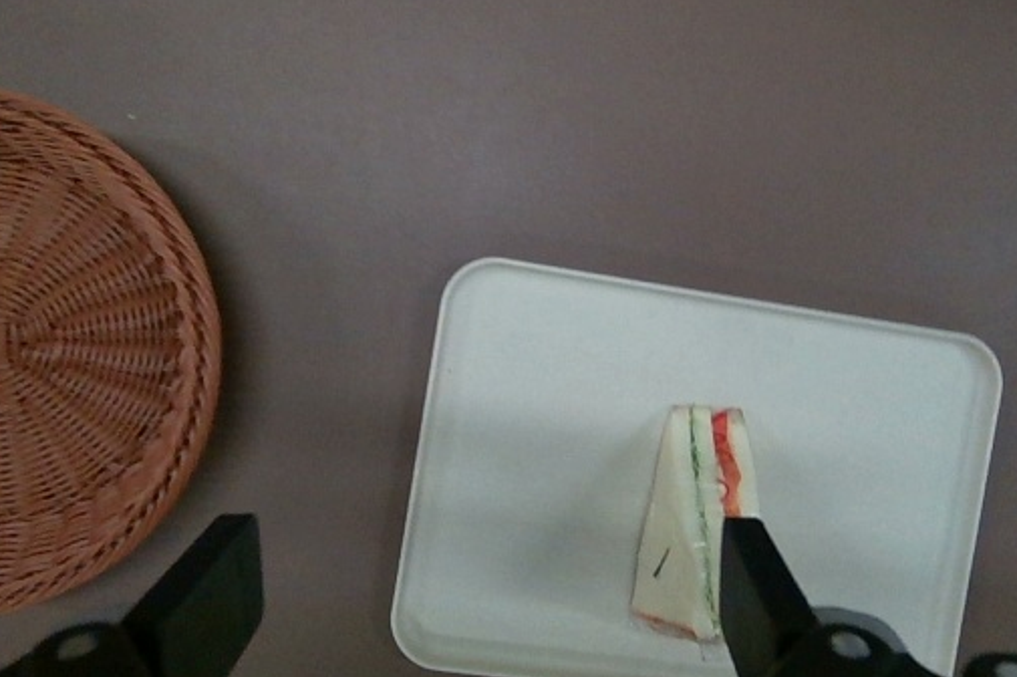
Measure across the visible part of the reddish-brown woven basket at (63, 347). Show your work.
Real size ≈ 26.4 cm
Opposite edges: (63, 113), (63, 591)
Apparent size = 591 − 113 = 478 px
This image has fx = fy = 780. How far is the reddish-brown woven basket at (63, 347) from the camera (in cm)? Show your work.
Depth = focal length × real size / apparent size = 780 × 26.4 / 478 = 43.1 cm
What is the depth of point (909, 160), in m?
0.521
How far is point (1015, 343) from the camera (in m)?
0.529
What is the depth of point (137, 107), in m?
0.482
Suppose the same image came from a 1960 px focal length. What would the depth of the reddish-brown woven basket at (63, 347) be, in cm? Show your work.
Depth = focal length × real size / apparent size = 1960 × 26.4 / 478 = 108.3 cm
